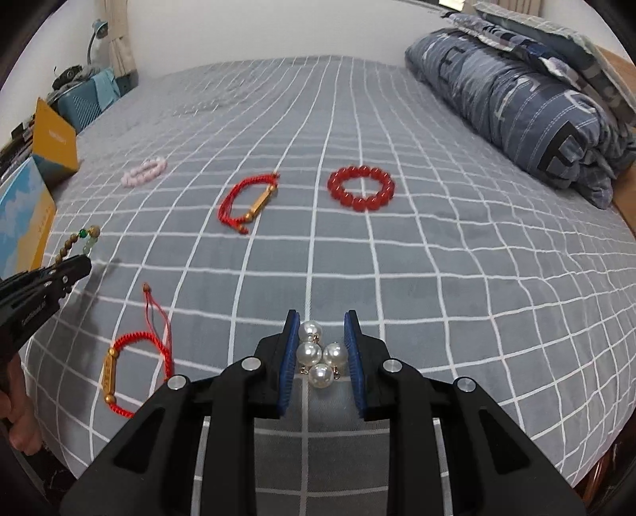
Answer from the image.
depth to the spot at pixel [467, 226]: 22.2 cm
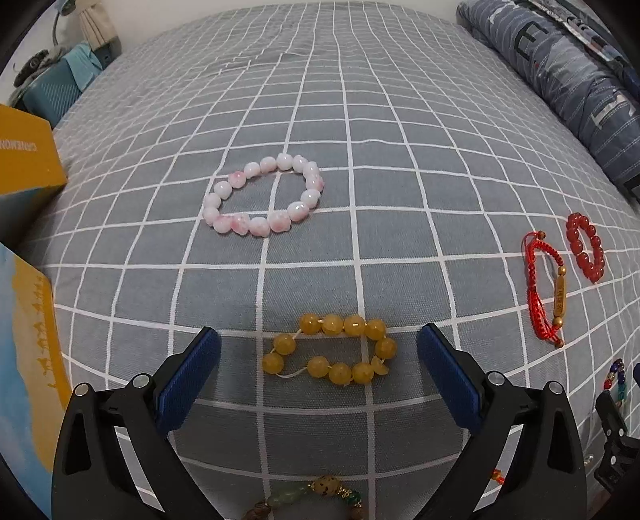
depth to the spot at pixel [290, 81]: 25.6 cm
